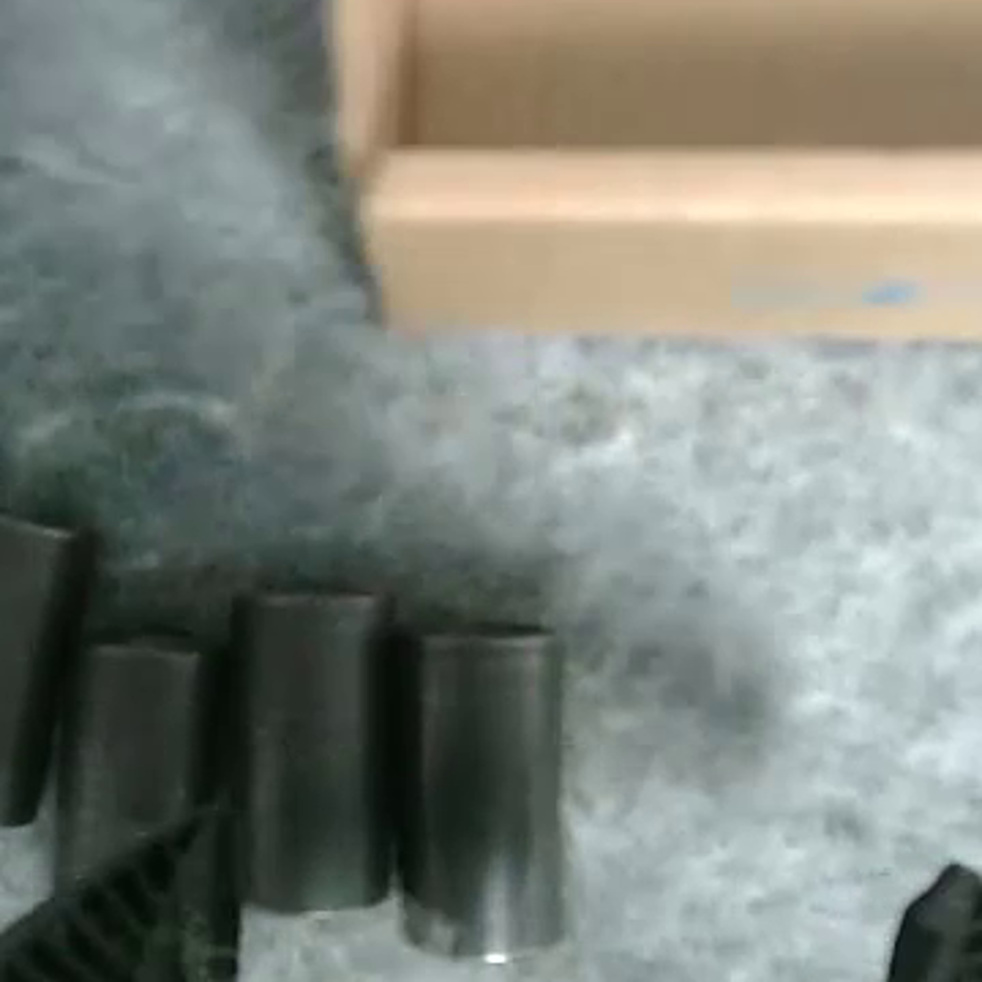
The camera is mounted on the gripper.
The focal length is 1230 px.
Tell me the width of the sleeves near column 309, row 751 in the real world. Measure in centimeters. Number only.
1.7
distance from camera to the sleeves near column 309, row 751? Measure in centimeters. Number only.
12.5
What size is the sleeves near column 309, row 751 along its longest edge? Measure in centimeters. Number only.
3.2
